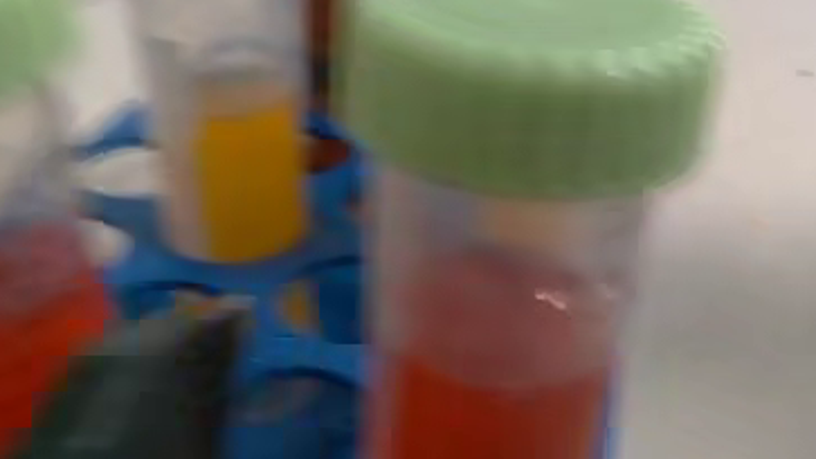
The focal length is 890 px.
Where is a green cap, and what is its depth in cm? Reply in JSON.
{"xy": [511, 77], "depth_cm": 6.7}
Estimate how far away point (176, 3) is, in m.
0.15
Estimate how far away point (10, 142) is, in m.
0.09
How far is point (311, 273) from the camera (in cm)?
17.5
